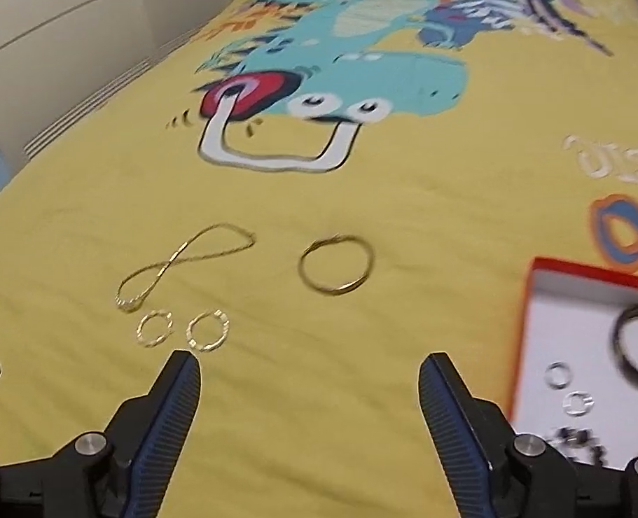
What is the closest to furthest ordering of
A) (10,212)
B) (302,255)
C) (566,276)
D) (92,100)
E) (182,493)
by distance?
1. (182,493)
2. (566,276)
3. (302,255)
4. (10,212)
5. (92,100)

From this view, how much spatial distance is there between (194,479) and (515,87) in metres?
0.69

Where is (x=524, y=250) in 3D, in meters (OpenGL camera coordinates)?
(0.190, 0.007, -0.369)

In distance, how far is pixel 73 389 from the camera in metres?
0.34

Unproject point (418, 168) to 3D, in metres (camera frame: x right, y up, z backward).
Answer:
(0.113, 0.103, -0.476)

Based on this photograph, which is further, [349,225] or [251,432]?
[349,225]

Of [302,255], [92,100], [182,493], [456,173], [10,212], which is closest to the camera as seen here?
[182,493]

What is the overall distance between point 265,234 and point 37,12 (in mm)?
1112

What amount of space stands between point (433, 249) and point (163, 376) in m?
0.33

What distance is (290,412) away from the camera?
1.009 feet

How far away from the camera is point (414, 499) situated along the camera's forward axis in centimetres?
24.5

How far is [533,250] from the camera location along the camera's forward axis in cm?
36.5

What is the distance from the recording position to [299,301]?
37.8 cm

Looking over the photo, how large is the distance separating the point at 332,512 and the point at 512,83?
67.0 centimetres

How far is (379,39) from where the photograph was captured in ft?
2.77

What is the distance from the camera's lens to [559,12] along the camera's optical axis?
91.8 centimetres

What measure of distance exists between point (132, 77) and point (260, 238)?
1.25 m

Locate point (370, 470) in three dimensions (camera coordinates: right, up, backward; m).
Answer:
(0.035, -0.142, -0.265)

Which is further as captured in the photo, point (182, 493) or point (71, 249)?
point (71, 249)

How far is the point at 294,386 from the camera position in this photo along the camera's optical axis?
0.32m

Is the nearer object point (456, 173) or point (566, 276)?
point (566, 276)

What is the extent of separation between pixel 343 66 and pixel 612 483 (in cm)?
78.3

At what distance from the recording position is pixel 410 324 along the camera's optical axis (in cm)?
34.1
